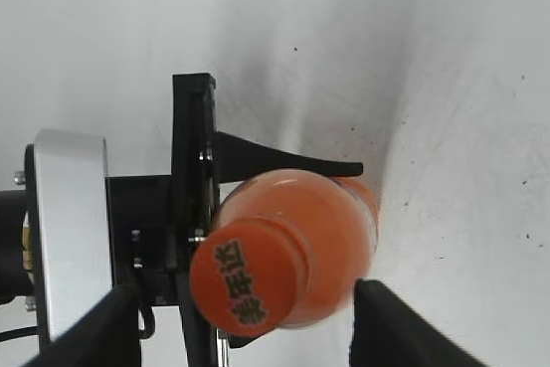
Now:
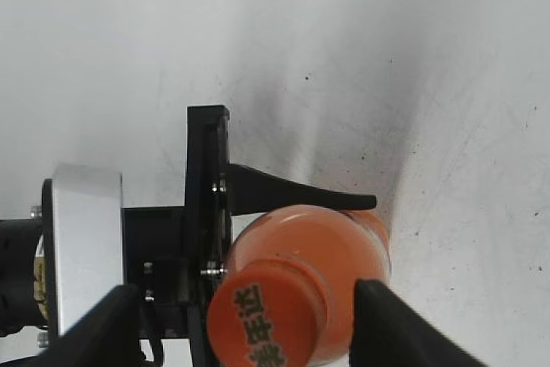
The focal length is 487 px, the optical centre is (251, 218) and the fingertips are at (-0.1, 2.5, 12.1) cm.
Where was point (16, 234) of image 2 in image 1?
[4, 204]
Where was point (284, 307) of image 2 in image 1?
[265, 263]
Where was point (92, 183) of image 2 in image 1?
[76, 147]
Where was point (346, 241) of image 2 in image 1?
[331, 203]
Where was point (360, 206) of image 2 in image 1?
[347, 173]
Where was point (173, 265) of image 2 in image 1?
[160, 231]
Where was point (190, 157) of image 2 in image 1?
[176, 126]
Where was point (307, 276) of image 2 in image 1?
[289, 234]
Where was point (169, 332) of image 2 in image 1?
[159, 299]
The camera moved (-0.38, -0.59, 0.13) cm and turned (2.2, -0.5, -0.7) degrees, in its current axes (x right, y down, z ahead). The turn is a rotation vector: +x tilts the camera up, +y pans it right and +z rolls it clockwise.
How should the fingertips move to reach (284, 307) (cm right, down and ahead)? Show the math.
Match in image 1: (265, 263)
Lens distortion: small
With the camera's turn undone = (265, 263) rotated by (-2.2, 0.5, 0.7) degrees = (269, 282)
Shift in y = 282 − 307 = -25 px
Pixels from centre = 282 − 218 = 64 px
Depth = (focal length × move down − pixels from centre × move ahead) / shift = (487 × (-0.59) − 64 × 0.13) / (-25) = (-287.33 − 8.32) / (-25) = -295.65 / (-25) = 11.8 cm
Right of the camera = (x − centre x) × depth / focal length = (284 − 251) × 11.8 / 487 = 0.8 cm
Down from the camera = (y − centre y) × depth / focal length = (307 − 218) × 11.8 / 487 = 2.2 cm
From the fingertips = (right, down, depth) − fingertips = (0.8, 2.2, 11.8) − (-0.1, 2.5, 12.1) = (0.9, -0.3, -0.3) cm
Would the fingertips close on that exact spot? yes
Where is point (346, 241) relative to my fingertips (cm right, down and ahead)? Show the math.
Match in image 1: (331, 203)
Lens distortion: small
With the camera's turn undone = (331, 203) rotated by (-2.2, 0.5, 0.7) degrees = (335, 223)
Shift in y = 223 − 241 = -18 px
Pixels from centre = 223 − 218 = 5 px
Depth = (focal length × move down − pixels from centre × move ahead) / shift = (487 × (-0.59) − 5 × 0.13) / (-18) = (-287.33 − 0.65) / (-18) = -287.98 / (-18) = 16.0 cm
Right of the camera = (x − centre x) × depth / focal length = (346 − 251) × 16.0 / 487 = 3.1 cm
Down from the camera = (y − centre y) × depth / focal length = (241 − 218) × 16.0 / 487 = 0.8 cm
From the fingertips = (right, down, depth) − fingertips = (3.1, 0.8, 16.0) − (-0.1, 2.5, 12.1) = (3.2, -1.7, 3.9) cm
Would the fingertips close on that exact spot? no
